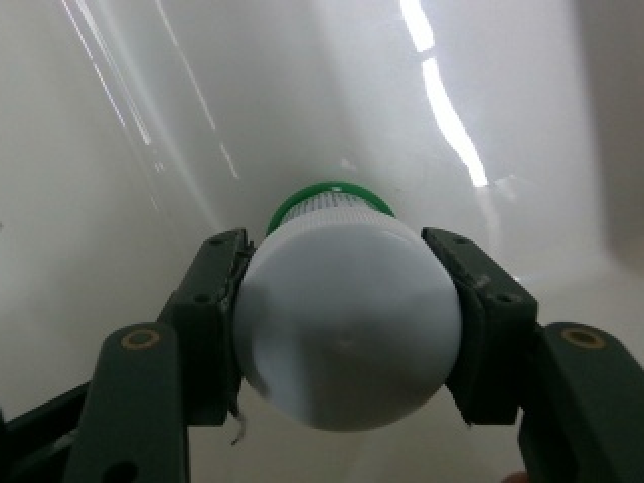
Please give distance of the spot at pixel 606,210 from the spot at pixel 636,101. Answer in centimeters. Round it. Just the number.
3
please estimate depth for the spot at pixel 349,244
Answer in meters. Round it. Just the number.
0.08
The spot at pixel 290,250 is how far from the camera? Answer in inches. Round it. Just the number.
3
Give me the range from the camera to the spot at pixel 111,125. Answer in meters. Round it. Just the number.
0.13
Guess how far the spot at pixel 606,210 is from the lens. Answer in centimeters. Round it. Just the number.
14
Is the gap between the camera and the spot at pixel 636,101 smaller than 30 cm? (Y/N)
Y
